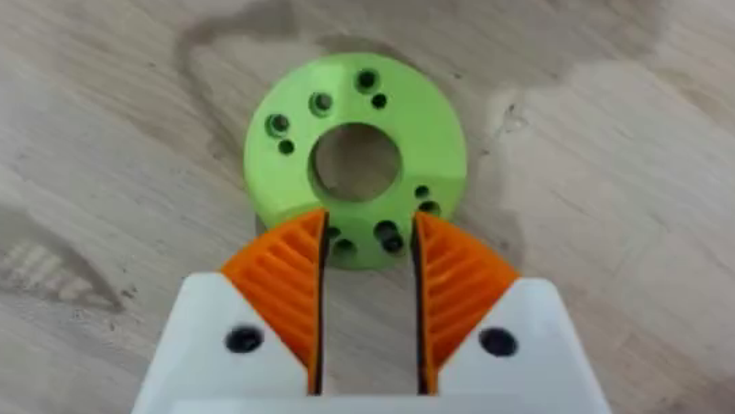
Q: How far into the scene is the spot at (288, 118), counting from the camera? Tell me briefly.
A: 19.8 cm.
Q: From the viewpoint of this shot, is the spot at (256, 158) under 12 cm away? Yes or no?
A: no
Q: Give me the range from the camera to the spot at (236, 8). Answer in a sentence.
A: It's about 19.0 cm away.
